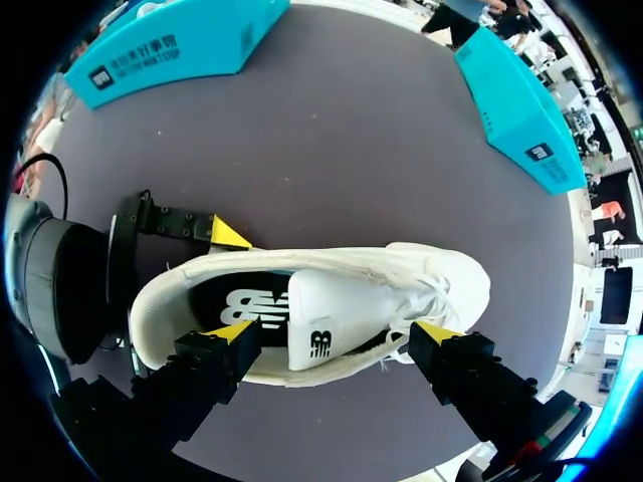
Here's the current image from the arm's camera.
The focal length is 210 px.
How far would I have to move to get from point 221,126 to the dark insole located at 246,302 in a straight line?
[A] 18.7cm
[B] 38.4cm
[A] 18.7cm
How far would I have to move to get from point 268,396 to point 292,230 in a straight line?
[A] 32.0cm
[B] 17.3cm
[B] 17.3cm
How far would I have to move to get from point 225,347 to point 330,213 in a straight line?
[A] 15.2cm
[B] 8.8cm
[A] 15.2cm
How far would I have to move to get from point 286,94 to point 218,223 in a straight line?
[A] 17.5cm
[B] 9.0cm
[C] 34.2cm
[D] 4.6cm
[A] 17.5cm
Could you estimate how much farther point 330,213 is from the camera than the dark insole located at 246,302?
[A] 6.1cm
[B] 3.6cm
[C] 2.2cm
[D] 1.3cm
[A] 6.1cm
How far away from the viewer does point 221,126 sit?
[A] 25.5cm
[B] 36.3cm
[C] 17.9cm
[C] 17.9cm
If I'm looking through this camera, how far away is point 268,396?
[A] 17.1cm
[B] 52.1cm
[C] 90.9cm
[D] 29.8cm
[A] 17.1cm
